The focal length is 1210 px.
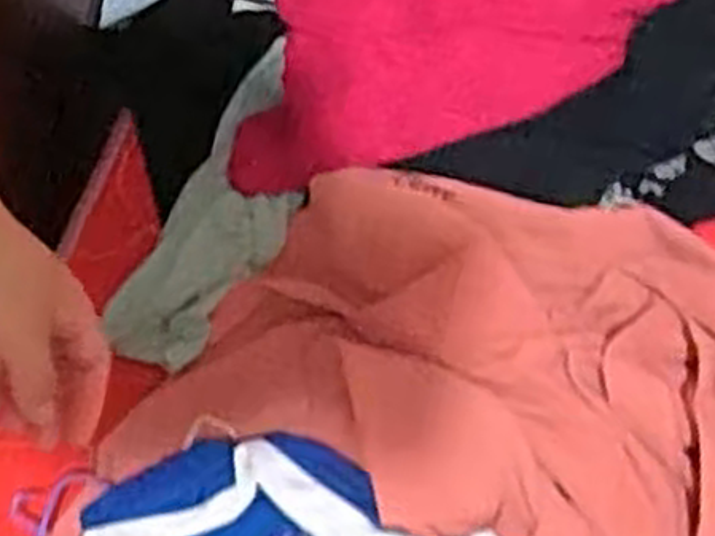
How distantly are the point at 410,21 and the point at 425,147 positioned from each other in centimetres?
8.2

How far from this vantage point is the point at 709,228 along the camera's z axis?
0.71 meters

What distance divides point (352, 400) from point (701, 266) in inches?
9.10

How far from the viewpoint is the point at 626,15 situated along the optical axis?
28.51 inches

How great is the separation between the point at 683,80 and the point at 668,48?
0.069 feet

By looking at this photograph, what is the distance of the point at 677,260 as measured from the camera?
72.6 centimetres

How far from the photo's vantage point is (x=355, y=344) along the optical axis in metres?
0.79

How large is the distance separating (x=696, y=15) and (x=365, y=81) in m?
0.21

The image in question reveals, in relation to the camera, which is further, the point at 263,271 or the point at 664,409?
the point at 263,271

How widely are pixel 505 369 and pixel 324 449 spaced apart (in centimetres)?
13.1

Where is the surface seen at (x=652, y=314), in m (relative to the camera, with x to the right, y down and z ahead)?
(0.179, 0.028, 0.746)

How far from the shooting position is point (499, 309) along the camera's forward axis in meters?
0.76

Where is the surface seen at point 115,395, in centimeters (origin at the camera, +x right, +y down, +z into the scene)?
(-17.3, 9.1, 85.8)

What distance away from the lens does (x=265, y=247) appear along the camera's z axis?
0.82 m

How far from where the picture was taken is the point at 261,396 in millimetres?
814

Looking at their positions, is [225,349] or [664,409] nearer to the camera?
[664,409]

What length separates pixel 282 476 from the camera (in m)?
0.77

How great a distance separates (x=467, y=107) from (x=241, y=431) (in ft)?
0.86

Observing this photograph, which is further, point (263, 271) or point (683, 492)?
point (263, 271)

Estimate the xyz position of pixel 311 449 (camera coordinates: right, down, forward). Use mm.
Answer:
(-30, 119, 790)

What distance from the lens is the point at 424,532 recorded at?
0.75 m
